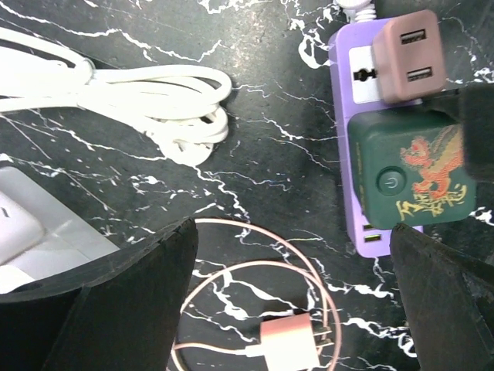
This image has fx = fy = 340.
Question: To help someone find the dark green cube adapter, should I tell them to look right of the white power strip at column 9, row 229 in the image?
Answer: yes

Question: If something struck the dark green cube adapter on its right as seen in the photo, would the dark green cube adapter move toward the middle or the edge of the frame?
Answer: the middle

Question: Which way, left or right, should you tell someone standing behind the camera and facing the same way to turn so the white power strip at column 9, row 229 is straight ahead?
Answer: left

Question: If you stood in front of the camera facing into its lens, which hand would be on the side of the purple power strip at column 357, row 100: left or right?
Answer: left

